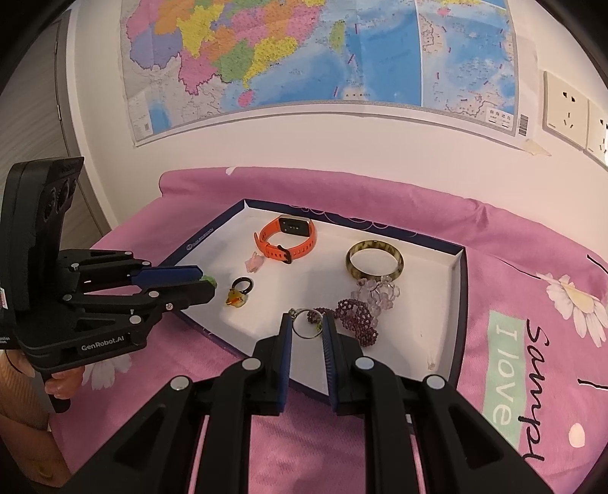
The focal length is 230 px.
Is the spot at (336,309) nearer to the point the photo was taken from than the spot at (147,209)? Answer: yes
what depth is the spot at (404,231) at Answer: 235 millimetres
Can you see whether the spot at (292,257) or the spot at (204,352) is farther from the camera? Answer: the spot at (292,257)
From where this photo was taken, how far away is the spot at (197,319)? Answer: 208 millimetres
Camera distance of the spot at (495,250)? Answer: 254 millimetres
